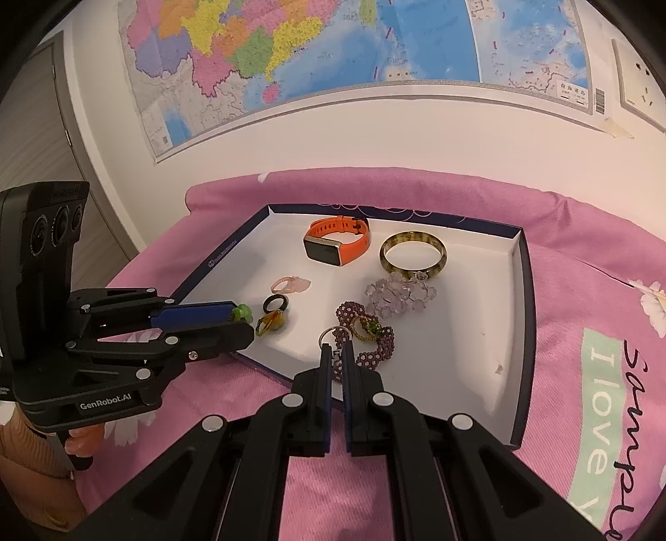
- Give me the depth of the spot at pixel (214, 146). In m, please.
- approximately 0.412m
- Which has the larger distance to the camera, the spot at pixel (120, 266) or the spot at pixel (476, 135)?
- the spot at pixel (120, 266)
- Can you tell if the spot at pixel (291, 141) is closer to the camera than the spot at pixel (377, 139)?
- no
